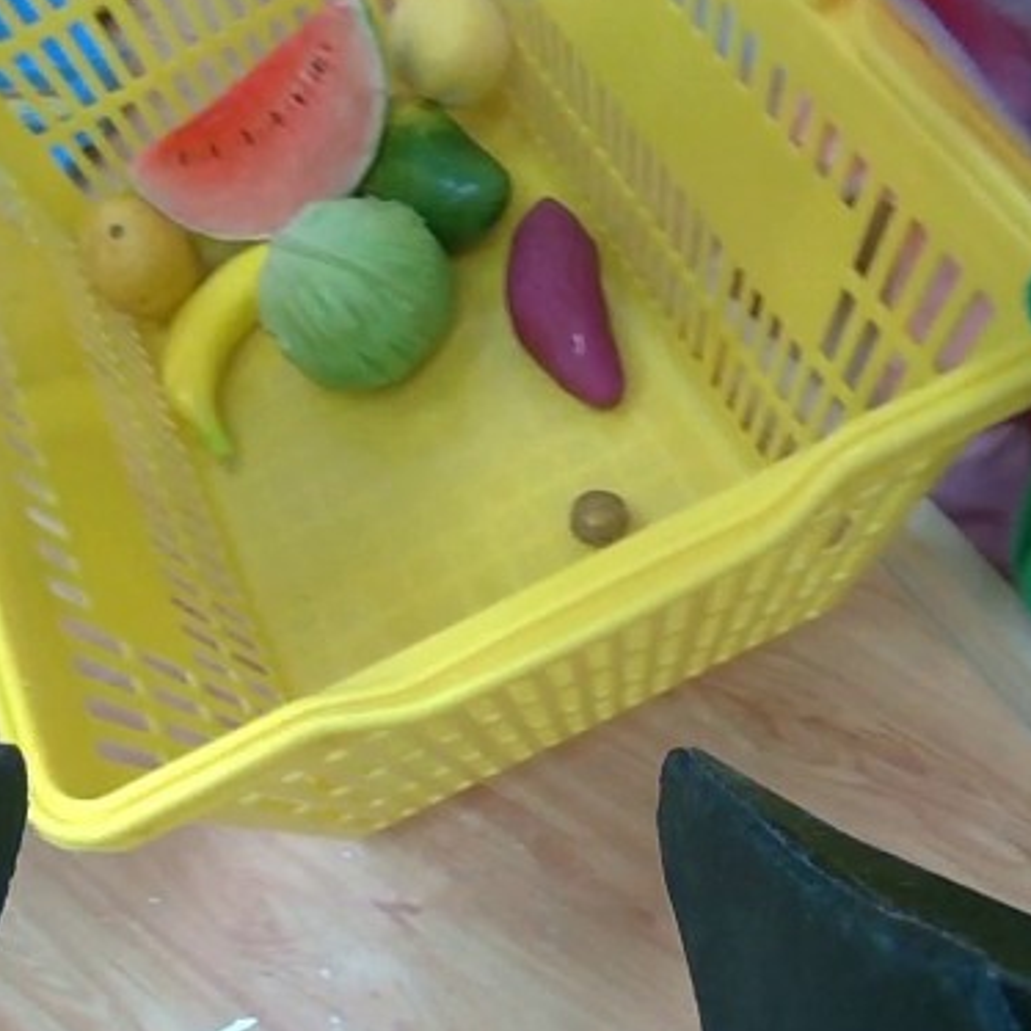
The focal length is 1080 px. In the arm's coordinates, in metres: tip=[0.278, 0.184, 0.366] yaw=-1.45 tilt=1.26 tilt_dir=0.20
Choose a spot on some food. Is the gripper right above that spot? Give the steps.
Food: pixel (356, 290)
Going straight down, the gripper lands at: (566, 977)
Error right in the image: about -0.072 m
Error up in the image: about 0.312 m
Image right, in the arm's axes = (cos(yaw), sin(yaw)) = (cos(-1.45), sin(-1.45)) = (0.121, -0.993)
Image up, in the arm's axes = (-sin(yaw), cos(yaw)) = (0.993, 0.121)
Move = error right * image right + error up * image up = -0.072 * (0.121, -0.993) + 0.312 * (0.993, 0.121) = (0.301, 0.109) m
Goal = tip + move = (0.278, 0.184) + (0.301, 0.109) = (0.579, 0.293) m
Distance to move = sqrt(0.301^2 + 0.109^2) = 0.320 m
Lined up (within 0.02 m)? 0.320 >= 0.02, so no
